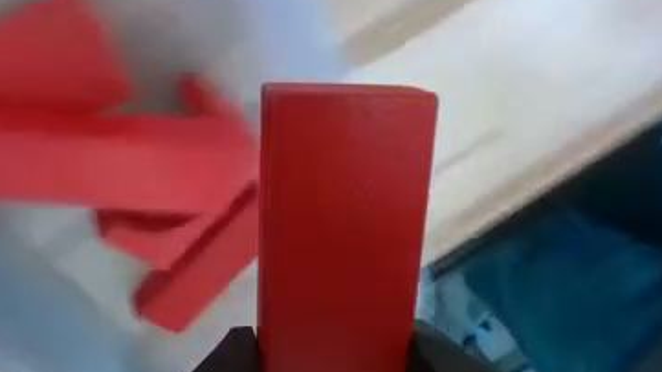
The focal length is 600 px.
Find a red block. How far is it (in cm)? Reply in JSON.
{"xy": [343, 283], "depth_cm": 8.9}
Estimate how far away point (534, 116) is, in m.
0.291
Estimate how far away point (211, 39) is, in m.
0.208
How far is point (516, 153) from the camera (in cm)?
30.3
